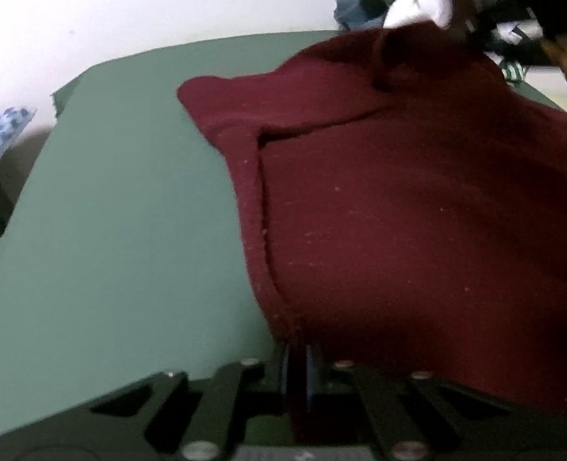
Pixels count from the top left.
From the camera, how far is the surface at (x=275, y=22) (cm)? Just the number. 59.2
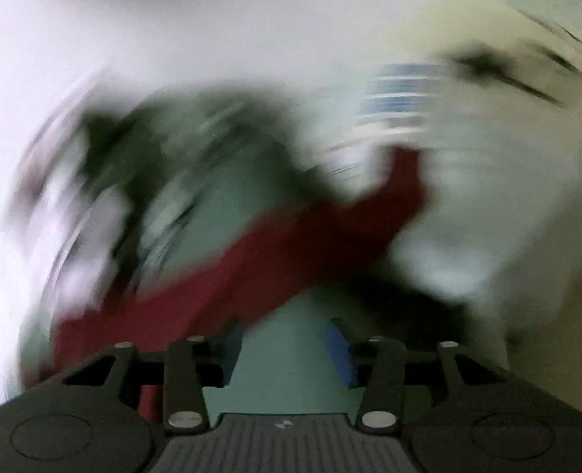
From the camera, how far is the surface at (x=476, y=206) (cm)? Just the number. 28.7
